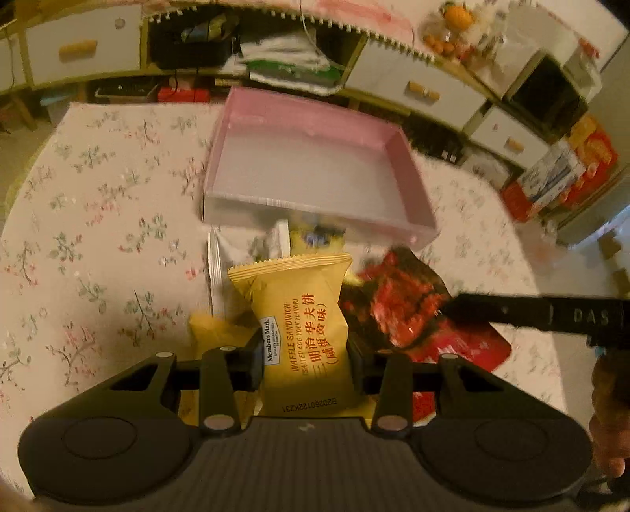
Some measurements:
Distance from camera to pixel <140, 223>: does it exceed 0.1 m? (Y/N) Y.
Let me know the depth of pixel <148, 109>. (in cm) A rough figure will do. 32 cm, roughly.
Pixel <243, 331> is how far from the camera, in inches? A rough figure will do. Around 9 in.
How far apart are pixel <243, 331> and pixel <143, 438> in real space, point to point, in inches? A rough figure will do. roughly 7 in
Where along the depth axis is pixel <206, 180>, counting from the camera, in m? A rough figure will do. 0.24 m from the camera.
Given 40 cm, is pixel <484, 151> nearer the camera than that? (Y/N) N.
